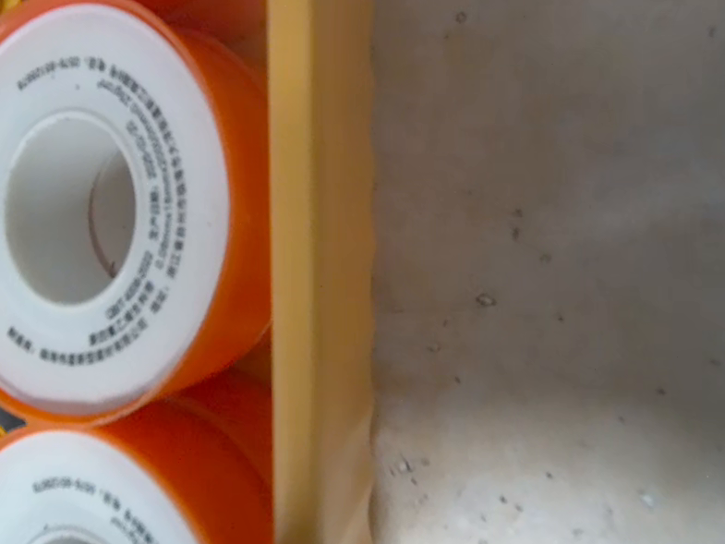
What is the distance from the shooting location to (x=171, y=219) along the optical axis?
0.097 metres

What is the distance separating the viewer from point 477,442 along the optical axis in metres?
0.139

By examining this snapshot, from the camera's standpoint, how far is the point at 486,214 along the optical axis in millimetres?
135

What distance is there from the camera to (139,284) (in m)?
0.098

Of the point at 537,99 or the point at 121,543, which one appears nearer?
the point at 121,543

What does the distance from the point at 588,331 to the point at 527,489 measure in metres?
0.034

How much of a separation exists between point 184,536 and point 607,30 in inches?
4.54

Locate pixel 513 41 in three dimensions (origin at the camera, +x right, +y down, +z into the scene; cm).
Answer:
(3.0, -4.4, 13.1)

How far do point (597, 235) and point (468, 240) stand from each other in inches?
0.95

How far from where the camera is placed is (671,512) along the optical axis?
0.130m

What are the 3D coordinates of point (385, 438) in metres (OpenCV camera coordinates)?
(0.004, 0.035, 0.145)

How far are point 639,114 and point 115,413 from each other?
0.356ft

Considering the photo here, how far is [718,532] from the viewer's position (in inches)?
5.03

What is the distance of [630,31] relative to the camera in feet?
0.409

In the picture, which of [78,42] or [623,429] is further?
[623,429]

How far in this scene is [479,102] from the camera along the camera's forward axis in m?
0.133

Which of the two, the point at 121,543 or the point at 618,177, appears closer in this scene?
the point at 121,543

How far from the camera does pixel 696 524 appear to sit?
129mm

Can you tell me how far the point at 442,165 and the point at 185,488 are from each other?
0.263 ft

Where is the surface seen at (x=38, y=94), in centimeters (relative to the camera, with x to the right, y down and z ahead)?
(-5.8, -3.0, 10.3)
